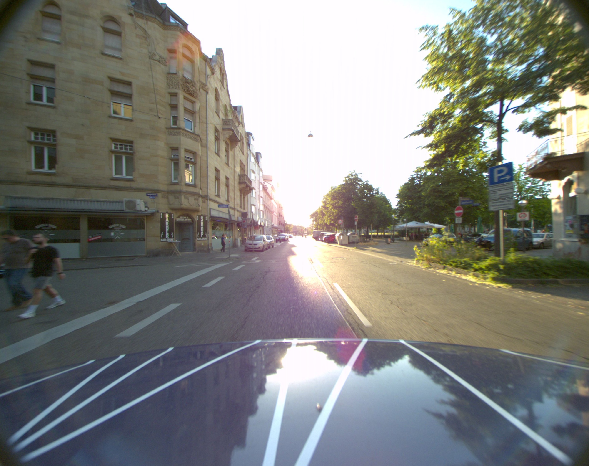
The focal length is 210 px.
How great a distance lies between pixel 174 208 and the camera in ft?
47.5

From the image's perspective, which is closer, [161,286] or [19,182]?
[161,286]

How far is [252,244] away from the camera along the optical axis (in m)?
18.7

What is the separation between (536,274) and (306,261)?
9.10 meters

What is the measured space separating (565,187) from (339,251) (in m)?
13.6

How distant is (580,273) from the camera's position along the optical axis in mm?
6038

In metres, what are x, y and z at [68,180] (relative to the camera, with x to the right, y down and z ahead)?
(-13.43, -3.25, 12.22)

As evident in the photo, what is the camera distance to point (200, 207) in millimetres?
16086

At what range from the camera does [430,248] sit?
9611 mm

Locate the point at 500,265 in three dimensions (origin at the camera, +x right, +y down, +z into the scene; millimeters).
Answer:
(6513, 947, 6570)

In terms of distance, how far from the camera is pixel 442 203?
2528 centimetres

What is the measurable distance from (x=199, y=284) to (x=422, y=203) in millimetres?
31870

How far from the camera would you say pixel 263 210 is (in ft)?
138

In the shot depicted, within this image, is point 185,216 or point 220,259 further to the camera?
point 185,216

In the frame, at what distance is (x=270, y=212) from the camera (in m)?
55.7

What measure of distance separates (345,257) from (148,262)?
1260 centimetres

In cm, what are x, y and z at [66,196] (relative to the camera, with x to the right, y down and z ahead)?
(-1350, -231, 1217)

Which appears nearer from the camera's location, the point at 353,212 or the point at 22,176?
the point at 22,176

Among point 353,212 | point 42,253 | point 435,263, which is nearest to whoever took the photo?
point 42,253

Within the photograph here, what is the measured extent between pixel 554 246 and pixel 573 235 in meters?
3.06

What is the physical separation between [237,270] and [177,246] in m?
9.55

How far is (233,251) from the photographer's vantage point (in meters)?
19.6

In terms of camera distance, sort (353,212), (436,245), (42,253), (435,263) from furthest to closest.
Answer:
(353,212)
(436,245)
(435,263)
(42,253)
